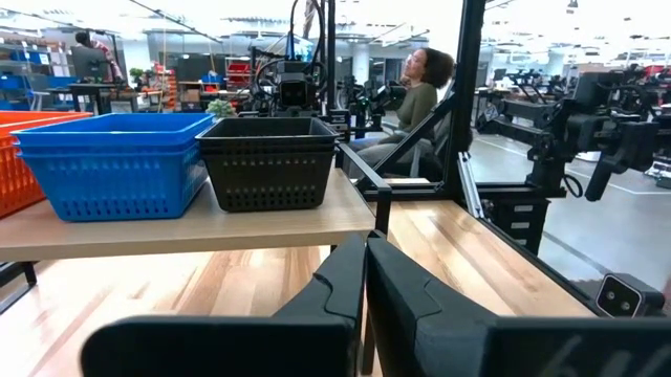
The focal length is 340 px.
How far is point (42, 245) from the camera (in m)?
0.240
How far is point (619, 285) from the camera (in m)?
0.434
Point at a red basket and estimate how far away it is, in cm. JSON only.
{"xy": [22, 194], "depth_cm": 29.9}
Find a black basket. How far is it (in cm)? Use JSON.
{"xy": [268, 163], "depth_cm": 27.5}
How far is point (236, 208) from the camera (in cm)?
29.7
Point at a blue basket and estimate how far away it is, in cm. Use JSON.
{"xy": [129, 177], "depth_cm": 26.0}
